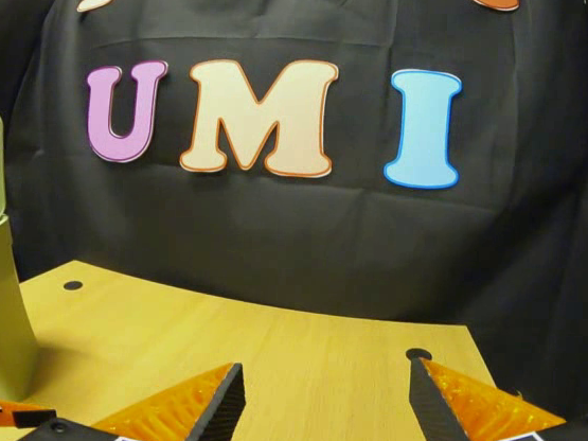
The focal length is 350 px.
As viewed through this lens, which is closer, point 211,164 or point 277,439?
point 277,439

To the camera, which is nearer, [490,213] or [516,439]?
[516,439]

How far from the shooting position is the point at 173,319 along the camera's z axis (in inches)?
27.81

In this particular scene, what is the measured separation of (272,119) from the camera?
0.758m

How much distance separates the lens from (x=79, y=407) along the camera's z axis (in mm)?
379

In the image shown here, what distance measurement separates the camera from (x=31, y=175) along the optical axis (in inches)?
35.69

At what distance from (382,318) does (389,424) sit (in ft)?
1.333

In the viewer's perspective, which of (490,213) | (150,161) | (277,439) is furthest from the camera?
(150,161)

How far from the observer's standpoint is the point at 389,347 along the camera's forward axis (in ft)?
2.167

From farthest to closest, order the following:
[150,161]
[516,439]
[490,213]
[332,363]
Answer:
[150,161]
[490,213]
[332,363]
[516,439]

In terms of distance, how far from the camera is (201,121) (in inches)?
30.91

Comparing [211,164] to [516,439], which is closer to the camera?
[516,439]

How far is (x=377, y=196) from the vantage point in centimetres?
75.4

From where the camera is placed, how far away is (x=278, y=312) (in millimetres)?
794

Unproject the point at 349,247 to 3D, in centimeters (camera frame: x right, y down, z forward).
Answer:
(12.6, 6.8, 78.6)

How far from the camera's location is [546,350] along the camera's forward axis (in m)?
0.744

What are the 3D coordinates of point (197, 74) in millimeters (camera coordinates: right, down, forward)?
(-240, -408, 768)

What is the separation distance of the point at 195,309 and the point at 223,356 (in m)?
0.213

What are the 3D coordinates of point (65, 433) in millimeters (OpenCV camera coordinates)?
(-70, 68, 66)

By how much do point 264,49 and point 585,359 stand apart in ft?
3.931

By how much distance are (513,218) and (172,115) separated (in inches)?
34.56

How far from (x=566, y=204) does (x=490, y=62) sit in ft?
1.473

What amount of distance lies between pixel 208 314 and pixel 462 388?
0.719 m
